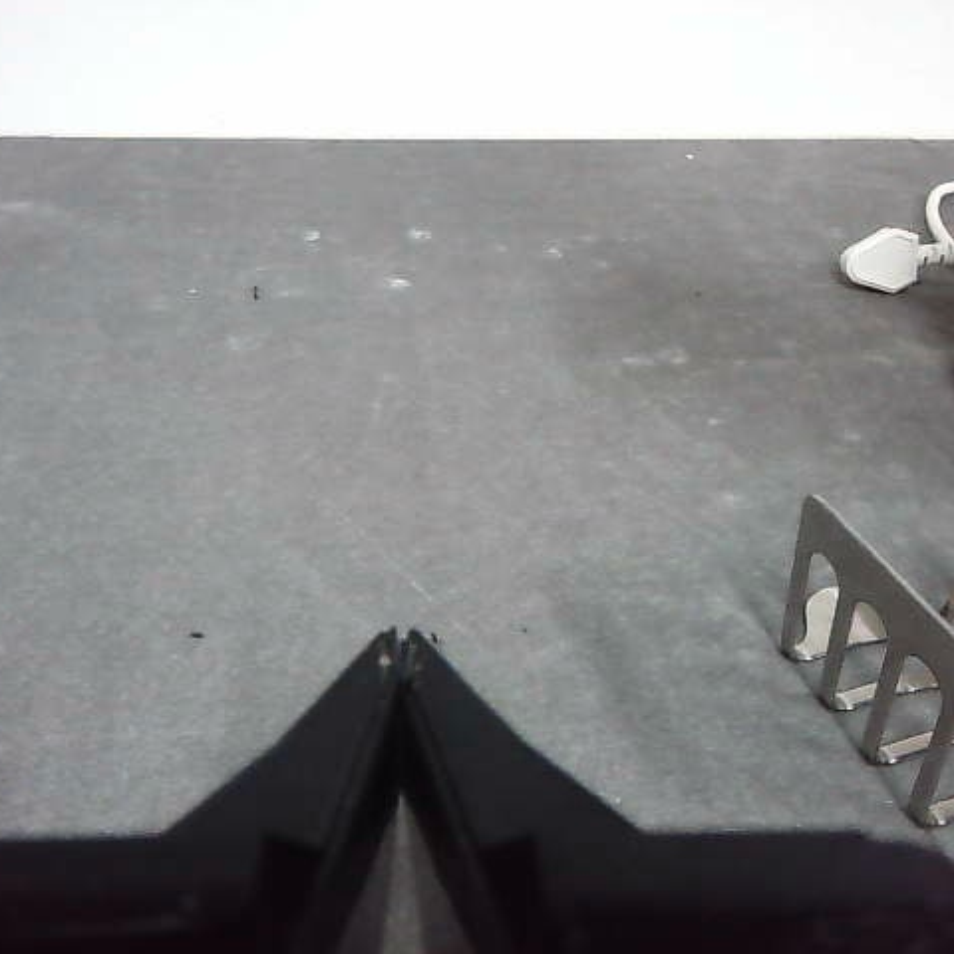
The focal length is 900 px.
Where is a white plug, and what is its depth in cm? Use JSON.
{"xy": [881, 263], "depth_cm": 48.7}
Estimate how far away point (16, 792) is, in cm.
23.0
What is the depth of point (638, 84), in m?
0.70
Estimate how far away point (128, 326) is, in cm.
43.5
